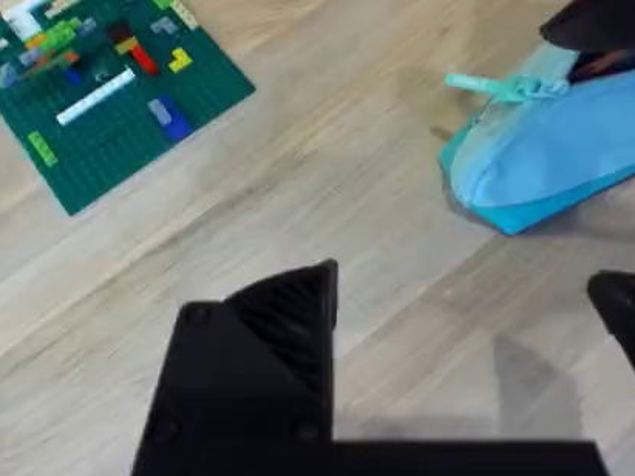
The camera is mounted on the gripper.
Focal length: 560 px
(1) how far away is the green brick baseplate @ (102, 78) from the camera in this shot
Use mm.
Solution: 431mm.
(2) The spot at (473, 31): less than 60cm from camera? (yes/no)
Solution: Yes.
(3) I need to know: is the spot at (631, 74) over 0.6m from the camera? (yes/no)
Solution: No.
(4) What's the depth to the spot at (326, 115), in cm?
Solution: 41.1cm.
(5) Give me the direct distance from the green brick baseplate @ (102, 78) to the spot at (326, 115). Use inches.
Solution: 6.8in.
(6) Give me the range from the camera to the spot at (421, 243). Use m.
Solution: 0.369m.
